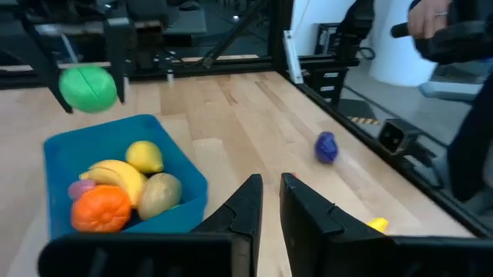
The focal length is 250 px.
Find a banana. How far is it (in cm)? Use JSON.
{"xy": [112, 172], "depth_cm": 28.7}
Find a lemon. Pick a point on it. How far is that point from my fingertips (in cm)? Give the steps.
Where the fingertips would meet: pixel (272, 185), depth: about 11.0 cm
Lemon: pixel (144, 156), depth: about 30.7 cm
Ahead = object depth - fingertip depth = 30.7 - 11.0 = 19.7 cm
Right of the fingertips: about -13.9 cm
Down from the fingertips: about 0.0 cm
Total distance = sqrt(ahead^2 + right^2 + down^2) = sqrt(19.7^2 + (-13.9)^2 + 0.0^2) = 24.1 cm
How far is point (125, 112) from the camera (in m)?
0.484
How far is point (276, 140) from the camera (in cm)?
42.2
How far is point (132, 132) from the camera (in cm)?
33.1
